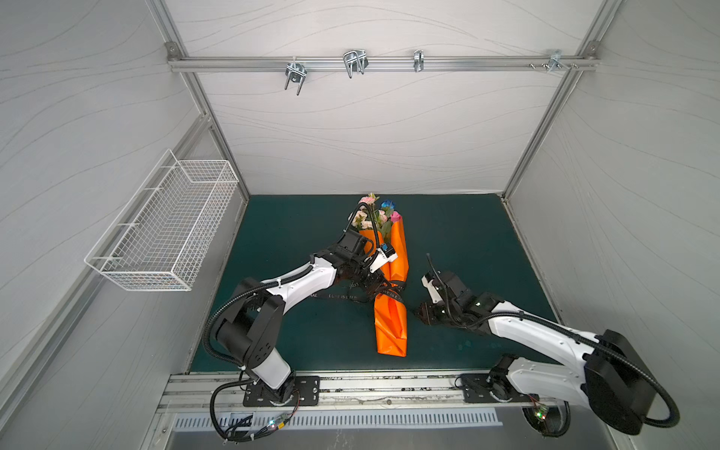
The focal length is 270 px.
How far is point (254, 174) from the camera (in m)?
1.172
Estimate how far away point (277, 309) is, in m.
0.452
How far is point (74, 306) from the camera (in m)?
0.500
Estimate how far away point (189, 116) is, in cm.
88.2
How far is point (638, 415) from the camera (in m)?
0.409
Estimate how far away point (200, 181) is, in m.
0.825
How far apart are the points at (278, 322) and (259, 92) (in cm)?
77.6
